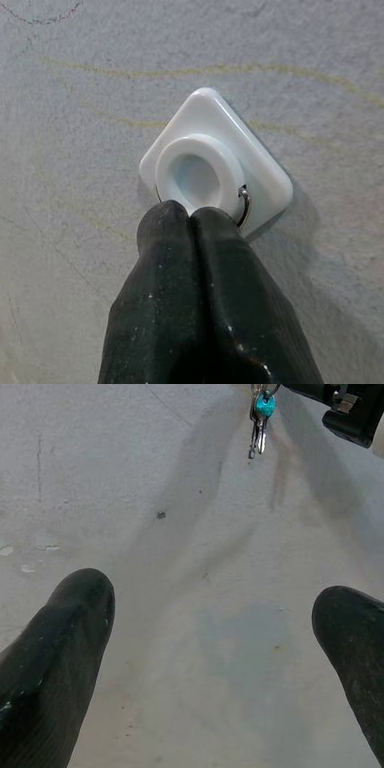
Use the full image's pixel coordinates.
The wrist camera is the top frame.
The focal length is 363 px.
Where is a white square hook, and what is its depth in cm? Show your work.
Position in the image: (212, 175)
Endpoints: (168, 123), (257, 229)
Size in pixels = √((257 - 168)² + (229 - 123)²) = 138 px
Real size ≈ 4.5 cm
Depth = focal length · real size / size in pixels = 363 · 4.5 / 138 = 11.8 cm
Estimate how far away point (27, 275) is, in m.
0.240
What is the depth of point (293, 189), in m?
0.103
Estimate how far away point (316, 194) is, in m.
0.100
